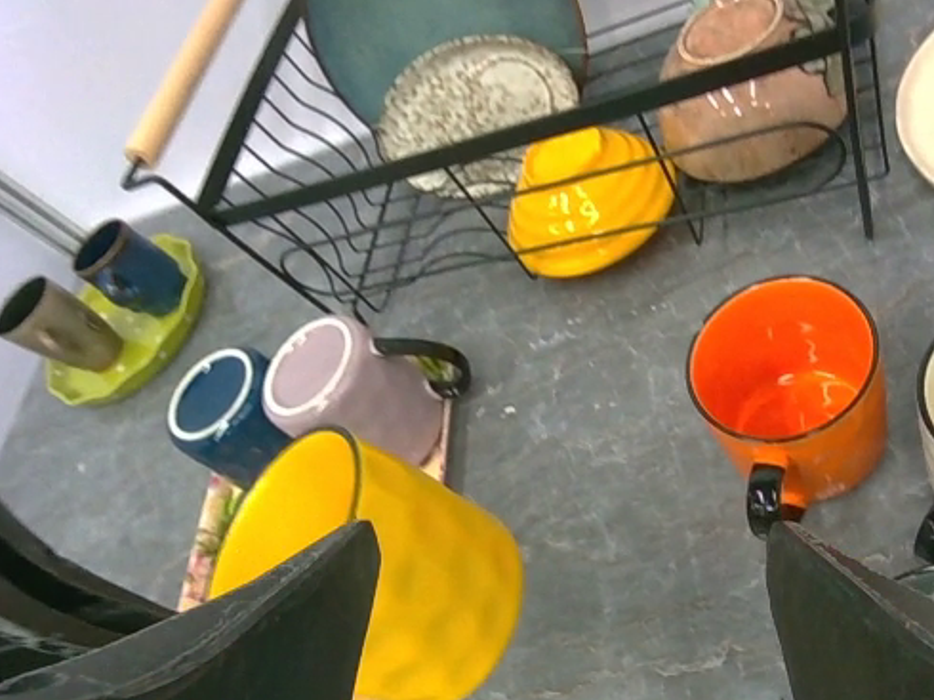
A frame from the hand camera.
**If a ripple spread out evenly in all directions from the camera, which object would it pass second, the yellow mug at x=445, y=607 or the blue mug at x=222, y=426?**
the blue mug

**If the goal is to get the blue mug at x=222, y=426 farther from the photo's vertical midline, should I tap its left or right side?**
right

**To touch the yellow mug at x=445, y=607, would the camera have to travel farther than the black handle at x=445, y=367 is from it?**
no

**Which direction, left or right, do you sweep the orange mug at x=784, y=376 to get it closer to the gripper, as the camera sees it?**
left

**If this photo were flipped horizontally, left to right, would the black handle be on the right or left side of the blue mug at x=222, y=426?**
left

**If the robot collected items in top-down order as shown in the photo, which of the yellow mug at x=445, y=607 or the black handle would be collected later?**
the yellow mug

